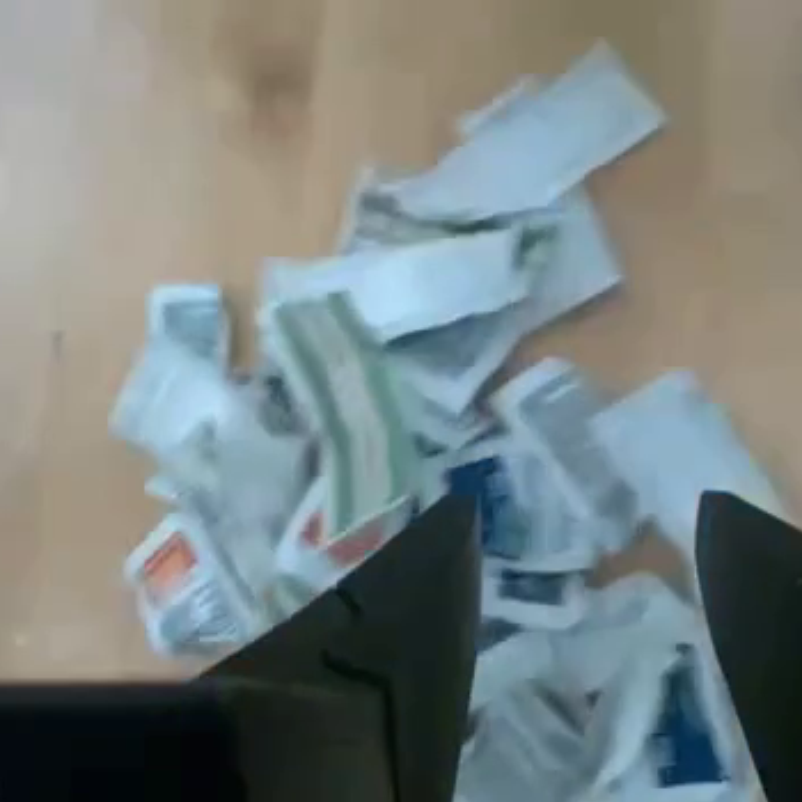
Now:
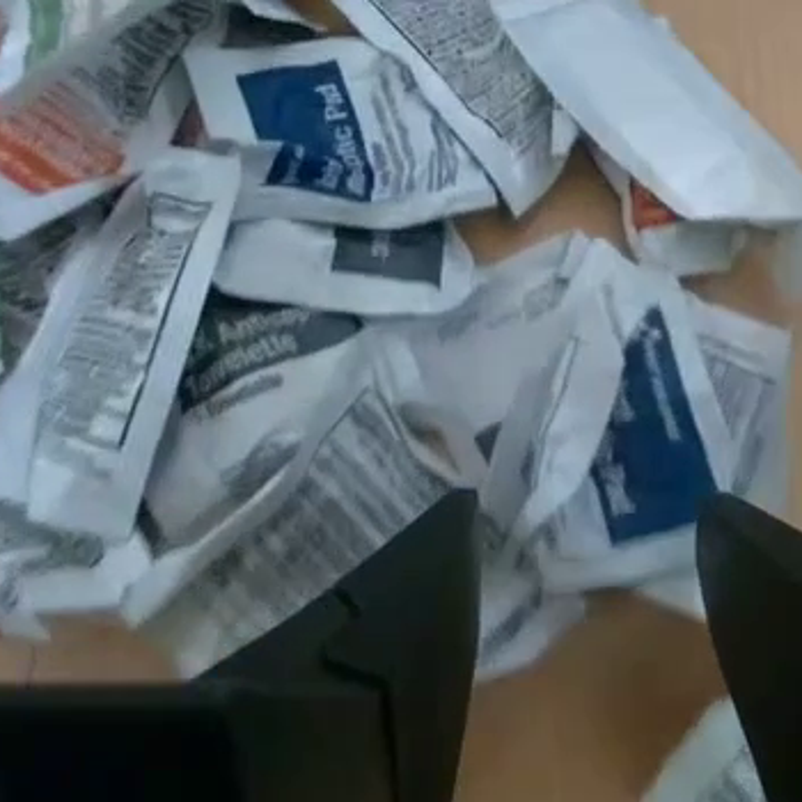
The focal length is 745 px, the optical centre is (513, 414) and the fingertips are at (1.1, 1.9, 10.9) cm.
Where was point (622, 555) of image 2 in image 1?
[665, 791]
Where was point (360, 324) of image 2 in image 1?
[517, 630]
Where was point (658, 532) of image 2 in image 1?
[690, 782]
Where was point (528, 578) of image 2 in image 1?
out of view
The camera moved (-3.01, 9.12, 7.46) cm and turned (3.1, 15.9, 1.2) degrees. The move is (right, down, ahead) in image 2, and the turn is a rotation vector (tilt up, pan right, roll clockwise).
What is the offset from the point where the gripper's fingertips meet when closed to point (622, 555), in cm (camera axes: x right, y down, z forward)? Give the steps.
Match in image 1: (665, 791)
Lens distortion: small
Corrected for the turn = (665, 791) rotated by (-3.1, -15.9, -1.2) degrees = (466, 834)
Shift in y = 834 − 555 = 279 px
Pixels from centre = 834 − 414 = 420 px
Depth = (focal length × move down − pixels from centre × move ahead) ÷ shift = (745 × 9.12 − 420 × 7.46) ÷ 279 = (6794.4 − 3133.2) ÷ 279 = 3661.2 ÷ 279 = 13.1 cm
Right of the camera = (x − centre x) × depth ÷ focal length = (622 − 513) × 13.1 ÷ 745 = 1.9 cm
Down from the camera = (y − centre y) × depth ÷ focal length = (555 − 414) × 13.1 ÷ 745 = 2.5 cm
From the fingertips = (right, down, depth) − fingertips = (1.9, 2.5, 13.1) − (1.1, 1.9, 10.9) = (0.8, 0.6, 2.2) cm
Between the fingers? no
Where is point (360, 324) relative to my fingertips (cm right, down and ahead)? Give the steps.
Match in image 1: (517, 630)
Lens distortion: small
Corrected for the turn = (517, 630) rotated by (-3.1, -15.9, -1.2) degrees = (309, 686)
Shift in y = 686 − 324 = 362 px
Pixels from centre = 686 − 414 = 272 px
Depth = (focal length × move down − pixels from centre × move ahead) ÷ shift = (745 × 9.12 − 272 × 7.46) ÷ 362 = (6794.4 − 2029.12) ÷ 362 = 4765.28 ÷ 362 = 13.2 cm
Right of the camera = (x − centre x) × depth ÷ focal length = (360 − 513) × 13.2 ÷ 745 = -2.7 cm
Down from the camera = (y − centre y) × depth ÷ focal length = (324 − 414) × 13.2 ÷ 745 = -1.6 cm
From the fingertips = (right, down, depth) − fingertips = (-2.7, -1.6, 13.2) − (1.1, 1.9, 10.9) = (-3.8, -3.5, 2.3) cm
Between the fingers? no
